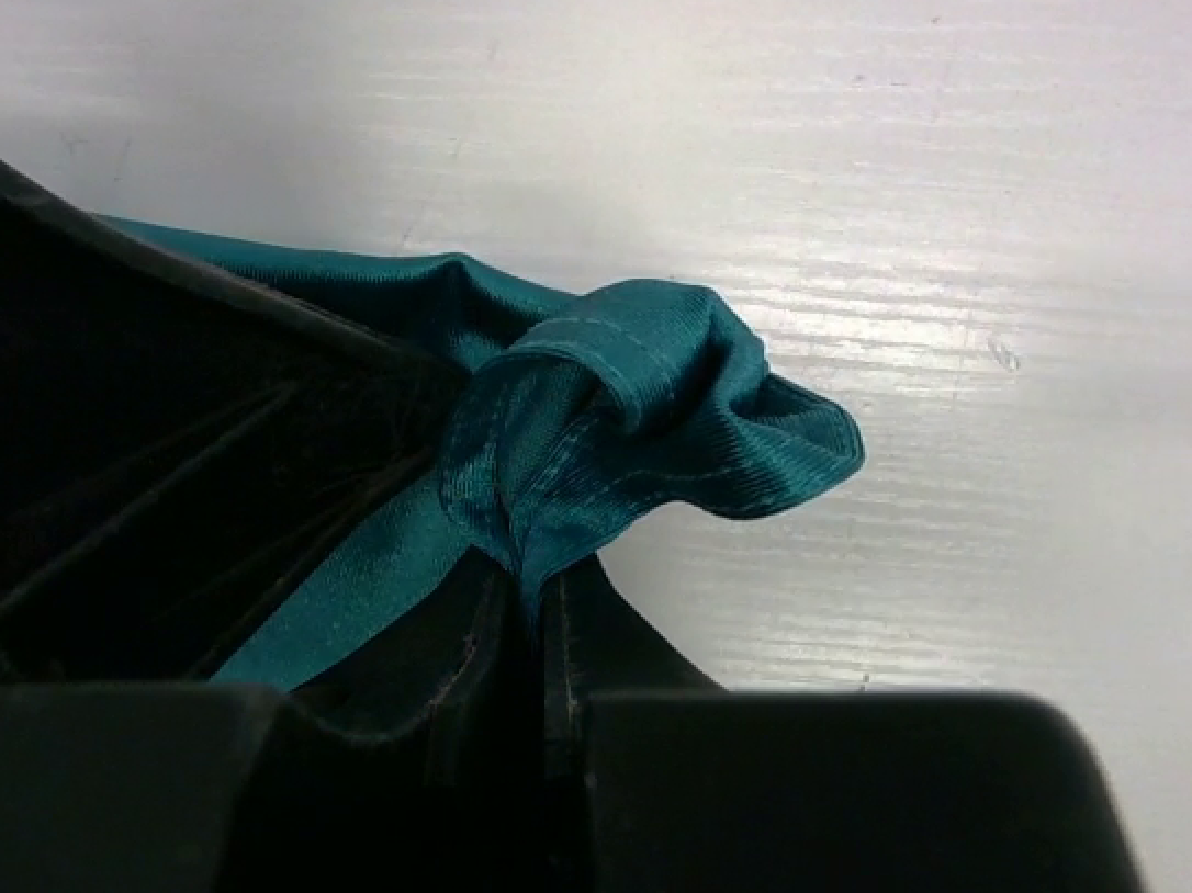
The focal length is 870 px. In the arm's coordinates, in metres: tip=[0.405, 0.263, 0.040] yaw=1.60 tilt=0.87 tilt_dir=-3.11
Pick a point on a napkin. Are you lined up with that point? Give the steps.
Napkin: pixel (628, 409)
Where the gripper would land, going straight down: (538, 528)
Error right in the image ≈ 0.014 m
Error up in the image ≈ 0.021 m
Image right, in the arm's axes = (cos(yaw), sin(yaw)) = (cos(1.60), sin(1.60)) = (-0.029, 1.000)
Image up, in the arm's axes = (-sin(yaw), cos(yaw)) = (-1.000, -0.029)
Move = error right × image right + error up × image up = 0.014 × (-0.029, 1.000) + 0.021 × (-1.000, -0.029) = (-0.021, 0.013) m
New position = tip + move = (0.405, 0.263) + (-0.021, 0.013) = (0.384, 0.276) m
Length of the move = √((-0.021)² + 0.013²) = 0.025 m
Lined up (within 0.02 m)? 0.025 ≥ 0.02, so no
